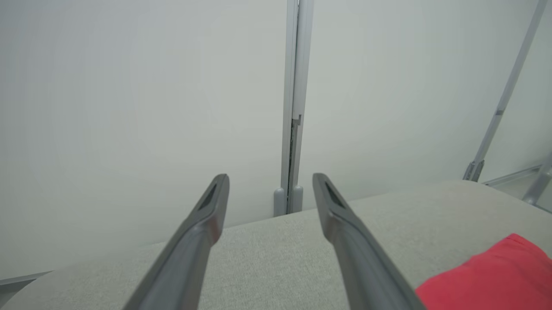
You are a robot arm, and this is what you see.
What's the depth to pixel x=304, y=137 (centimetres)? No need to be exact. Number only.

69

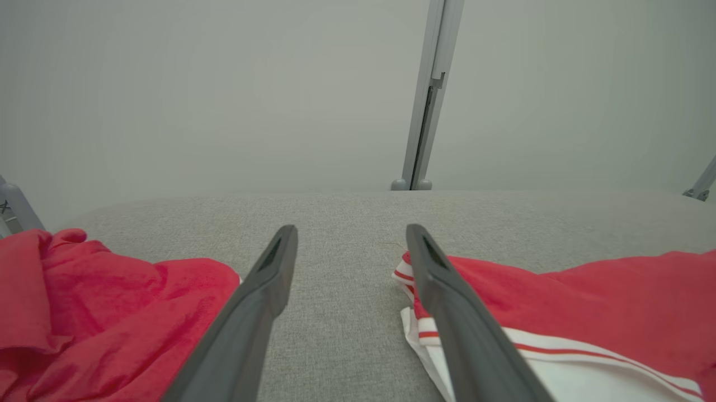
What's the depth to pixel x=152, y=147 (centimetres)? No need to be exact. Number only.

59

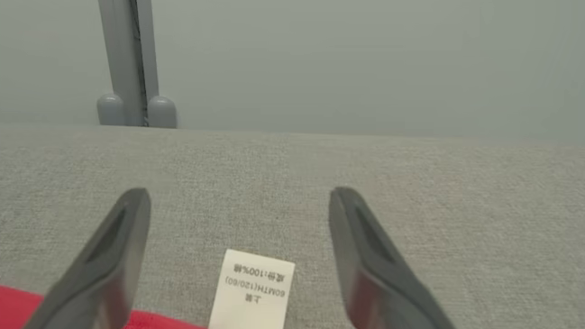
What's the depth to pixel x=256, y=281 (centimetres)? No need to be exact. Number only.

15

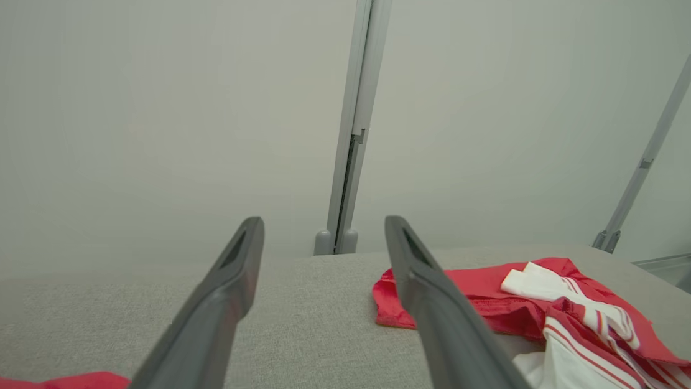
What's the depth to pixel x=575, y=374 (centimetres)? No need to be exact. Number only.

24

